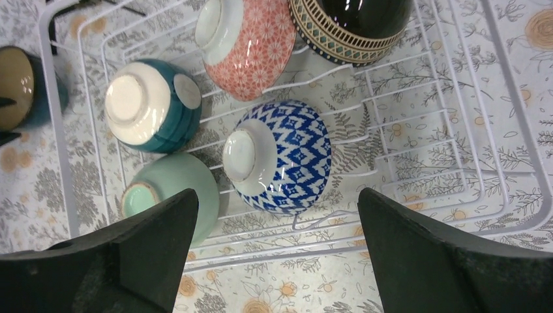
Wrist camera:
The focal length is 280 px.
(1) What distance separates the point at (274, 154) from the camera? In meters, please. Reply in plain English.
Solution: The depth of the point at (274, 154) is 0.232 meters.
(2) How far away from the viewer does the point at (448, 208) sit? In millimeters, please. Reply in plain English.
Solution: The depth of the point at (448, 208) is 287 millimeters.
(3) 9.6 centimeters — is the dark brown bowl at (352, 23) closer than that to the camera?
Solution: no
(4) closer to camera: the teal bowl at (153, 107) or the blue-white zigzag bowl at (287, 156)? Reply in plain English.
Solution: Looking at the teal bowl at (153, 107) and the blue-white zigzag bowl at (287, 156), the camera sits closer to the blue-white zigzag bowl.
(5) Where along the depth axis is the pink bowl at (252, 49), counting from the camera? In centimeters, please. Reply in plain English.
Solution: The range from the camera to the pink bowl at (252, 49) is 24.1 centimeters.
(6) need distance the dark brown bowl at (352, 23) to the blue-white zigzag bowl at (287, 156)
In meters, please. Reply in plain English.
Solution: The dark brown bowl at (352, 23) and the blue-white zigzag bowl at (287, 156) are 0.116 meters apart.
